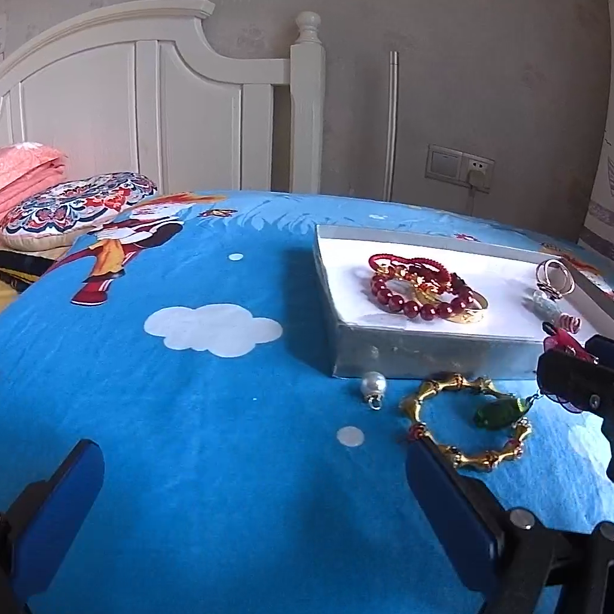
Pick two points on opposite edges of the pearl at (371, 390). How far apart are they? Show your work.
True size ≈ 1.8 cm
Edges: (368, 407), (376, 372)
Size in pixels = √((376 − 368)² + (407 − 372)²) = 36 px
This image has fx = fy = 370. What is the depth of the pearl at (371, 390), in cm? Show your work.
Depth = focal length × true size / size in pixels = 370 × 1.8 / 36 = 18.5 cm
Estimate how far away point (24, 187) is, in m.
0.882
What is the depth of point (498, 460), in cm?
13.8
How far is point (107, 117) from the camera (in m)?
0.904
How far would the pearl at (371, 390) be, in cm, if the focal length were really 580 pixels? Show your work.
Depth = focal length × true size / size in pixels = 580 × 1.8 / 36 = 29.0 cm
